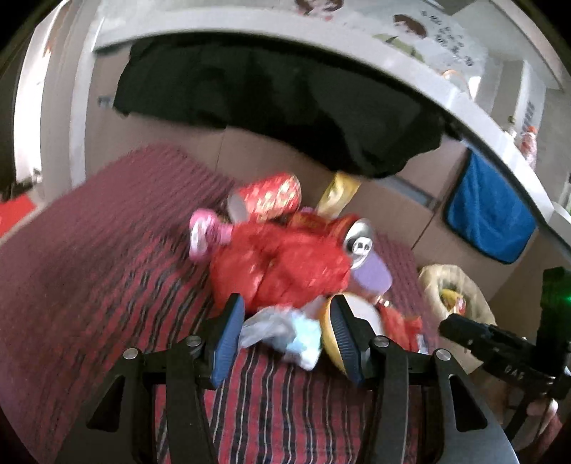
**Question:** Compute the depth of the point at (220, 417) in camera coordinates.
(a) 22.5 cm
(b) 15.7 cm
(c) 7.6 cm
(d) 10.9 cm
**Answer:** (d)

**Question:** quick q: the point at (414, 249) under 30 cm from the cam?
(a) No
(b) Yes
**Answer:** (a)

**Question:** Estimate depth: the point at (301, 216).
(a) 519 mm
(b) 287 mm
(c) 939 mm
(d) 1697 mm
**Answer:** (b)

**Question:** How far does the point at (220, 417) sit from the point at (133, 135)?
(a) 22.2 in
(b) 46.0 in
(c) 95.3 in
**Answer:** (a)

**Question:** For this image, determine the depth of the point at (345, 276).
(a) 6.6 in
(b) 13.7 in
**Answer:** (a)

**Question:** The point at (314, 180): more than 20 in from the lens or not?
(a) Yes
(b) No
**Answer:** (b)

